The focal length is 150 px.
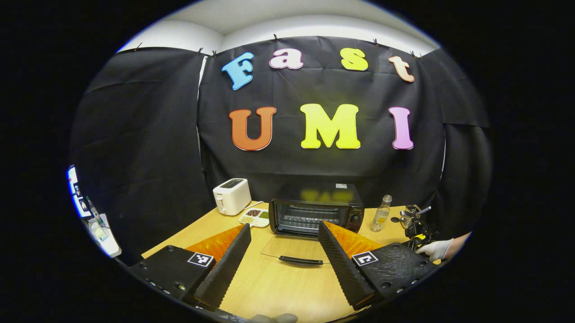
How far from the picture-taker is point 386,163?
2.104 feet

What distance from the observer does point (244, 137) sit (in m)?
0.797

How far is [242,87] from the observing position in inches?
29.61

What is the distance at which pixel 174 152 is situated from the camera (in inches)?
25.23

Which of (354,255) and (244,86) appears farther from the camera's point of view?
(244,86)

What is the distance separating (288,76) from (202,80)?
63.8 centimetres

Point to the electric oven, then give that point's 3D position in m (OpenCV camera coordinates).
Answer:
(314, 211), at (0.127, 0.233, 0.592)

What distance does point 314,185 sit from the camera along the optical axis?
22.75 inches

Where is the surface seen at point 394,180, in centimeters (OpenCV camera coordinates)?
(62.2, 9.8, 64.4)

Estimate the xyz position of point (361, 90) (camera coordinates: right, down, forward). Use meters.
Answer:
(0.426, -0.476, 0.619)

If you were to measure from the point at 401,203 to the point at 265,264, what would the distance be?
2.801 ft

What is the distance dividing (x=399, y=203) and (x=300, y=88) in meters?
0.989

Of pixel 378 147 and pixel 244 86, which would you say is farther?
pixel 244 86

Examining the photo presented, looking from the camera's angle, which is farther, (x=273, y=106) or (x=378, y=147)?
(x=273, y=106)

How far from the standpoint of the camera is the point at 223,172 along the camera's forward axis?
879 millimetres

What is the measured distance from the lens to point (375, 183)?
26.73 inches

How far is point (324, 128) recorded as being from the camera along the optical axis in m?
0.711

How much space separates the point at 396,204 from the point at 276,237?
74.9 cm
